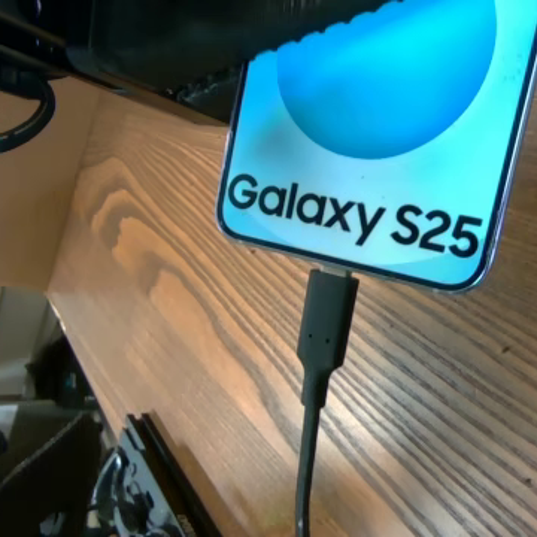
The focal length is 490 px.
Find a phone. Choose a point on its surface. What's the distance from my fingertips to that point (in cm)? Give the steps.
Where the fingertips would meet: pixel (331, 444), depth ≈ 9.5 cm
Phone: pixel (378, 121), depth ≈ 10.9 cm
Forward = object depth - fingertip depth = 10.9 - 9.5 = 1.4 cm
Right of the fingertips ≈ 1.0 cm
Down from the fingertips ≈ -6.8 cm
Total distance = √(forward² + right² + down²) = √(1.4² + 1.0² + (-6.8)²) = 7.0 cm
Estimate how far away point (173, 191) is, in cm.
45.4
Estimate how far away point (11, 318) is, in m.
1.813
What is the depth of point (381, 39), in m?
0.109
